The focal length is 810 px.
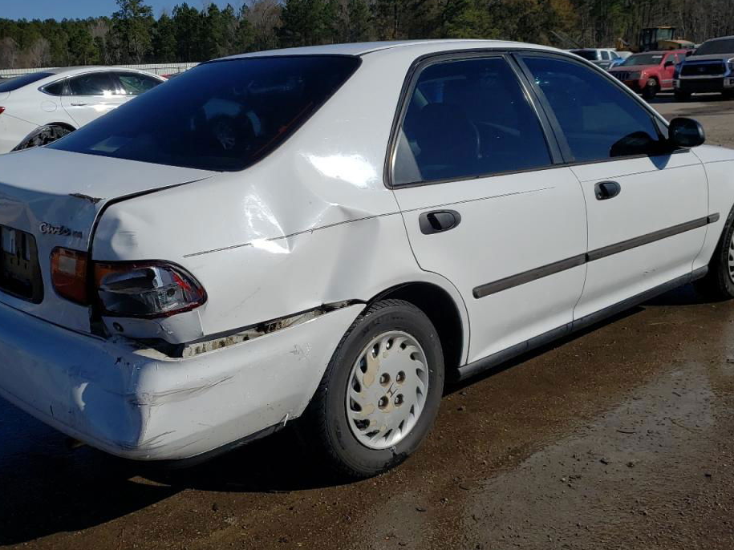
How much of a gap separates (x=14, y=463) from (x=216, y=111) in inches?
66.4

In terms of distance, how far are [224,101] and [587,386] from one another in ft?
7.35

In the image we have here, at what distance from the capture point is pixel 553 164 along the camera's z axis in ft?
12.2

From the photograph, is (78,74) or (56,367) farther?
(78,74)

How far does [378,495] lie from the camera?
308 cm

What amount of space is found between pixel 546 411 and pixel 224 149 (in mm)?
1931

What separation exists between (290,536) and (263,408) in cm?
52

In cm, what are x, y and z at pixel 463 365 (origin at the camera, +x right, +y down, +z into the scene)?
(40, 38, 342)

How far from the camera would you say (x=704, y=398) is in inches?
154

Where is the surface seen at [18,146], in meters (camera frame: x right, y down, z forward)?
(-4.70, -1.74, 10.77)

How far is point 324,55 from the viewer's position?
3441 mm

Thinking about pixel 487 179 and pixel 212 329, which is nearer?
pixel 212 329

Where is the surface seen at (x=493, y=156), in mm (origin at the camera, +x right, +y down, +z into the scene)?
(541, -507, 3486)

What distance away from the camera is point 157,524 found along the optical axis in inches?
114

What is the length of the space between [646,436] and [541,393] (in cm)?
59

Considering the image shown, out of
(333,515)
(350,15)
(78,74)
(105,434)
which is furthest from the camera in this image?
(350,15)

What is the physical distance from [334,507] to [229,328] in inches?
35.2

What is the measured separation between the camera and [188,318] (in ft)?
7.94

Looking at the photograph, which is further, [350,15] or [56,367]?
[350,15]

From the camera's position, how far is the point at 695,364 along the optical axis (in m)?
4.34

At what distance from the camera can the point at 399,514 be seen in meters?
2.95

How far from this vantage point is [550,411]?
3792 millimetres

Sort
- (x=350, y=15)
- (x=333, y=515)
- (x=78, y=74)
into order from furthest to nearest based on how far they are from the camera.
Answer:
(x=350, y=15)
(x=78, y=74)
(x=333, y=515)
